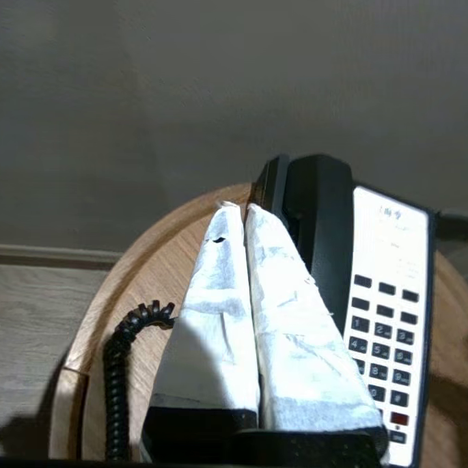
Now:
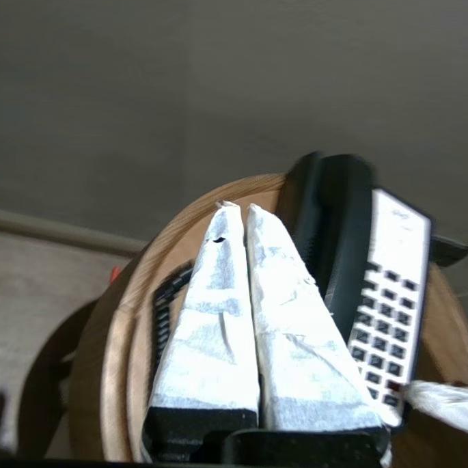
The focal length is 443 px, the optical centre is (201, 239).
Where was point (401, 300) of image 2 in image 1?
[400, 314]
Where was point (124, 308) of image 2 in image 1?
[71, 366]
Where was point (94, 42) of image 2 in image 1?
[20, 63]
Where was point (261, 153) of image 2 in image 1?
[239, 153]
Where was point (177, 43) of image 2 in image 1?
[110, 51]
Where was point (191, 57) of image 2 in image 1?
[131, 64]
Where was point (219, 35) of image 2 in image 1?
[154, 36]
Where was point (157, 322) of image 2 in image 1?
[111, 377]
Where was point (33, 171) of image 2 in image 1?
[7, 202]
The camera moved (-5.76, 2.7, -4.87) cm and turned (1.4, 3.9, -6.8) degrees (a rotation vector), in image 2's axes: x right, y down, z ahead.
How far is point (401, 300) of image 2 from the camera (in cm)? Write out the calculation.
Same point in image 1: (400, 314)
Lens distortion: small
With the camera's turn undone = (400, 314) rotated by (-1.4, -3.9, 6.8) degrees = (355, 344)
Parallax in x = 355 - 401 = -46 px
Pixels from centre = 355 - 201 = 154 px
Depth = (focal length · move right - pixels from centre · move ahead) / parallax = (443 · (-5.76) - 154 · (-4.87)) / (-46) = (-2551.68 - (-749.98)) / (-46) = -1801.7 / (-46) = 39.2 cm
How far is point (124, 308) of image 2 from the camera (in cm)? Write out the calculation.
Same point in image 1: (71, 366)
Lens distortion: small
With the camera's turn undone = (71, 366) rotated by (-1.4, -3.9, 6.8) degrees = (21, 362)
Parallax in x = 21 - 124 = -103 px
Pixels from centre = 21 - 201 = -180 px
Depth = (focal length · move right - pixels from centre · move ahead) / parallax = (443 · (-5.76) - (-180) · (-4.87)) / (-103) = (-2551.68 - 876.6) / (-103) = -3428.28 / (-103) = 33.3 cm
